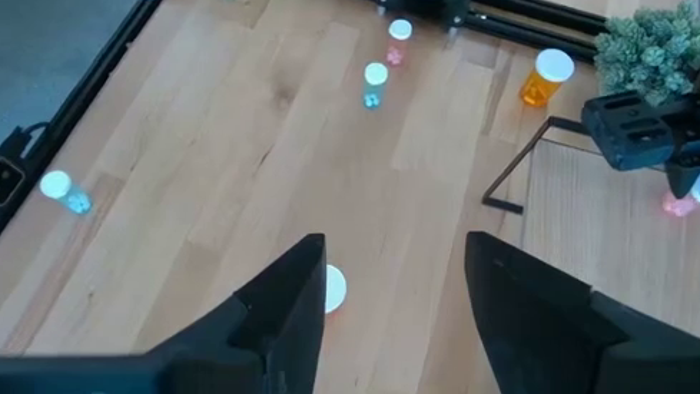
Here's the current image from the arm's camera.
**Depth check: is the spot at pixel (563, 255) in front of the spot at pixel (109, 297) from the camera's point of view?**
yes

**Tell me how far into the scene the spot at pixel (375, 228) sits, measured from the camera. Answer in inches. Answer in a sentence.**
I'd say 20.7 inches.

**Report the depth value at the spot at pixel (662, 340). Answer in inches. Tell me briefly.**
2.4 inches from the camera.

**how far away is the spot at pixel (372, 126) from the camera in this shot
Answer in inches. Tell me briefly.**
22.8 inches from the camera.

**hey which is further back, the spot at pixel (308, 3) or the spot at pixel (219, 125)
Answer in a sentence.**
The spot at pixel (308, 3) sits farther back.

**Measure the straight-line distance from the spot at pixel (375, 228) to the spot at pixel (662, 340). Answer in inches. Tell me briefly.**
18.3 inches

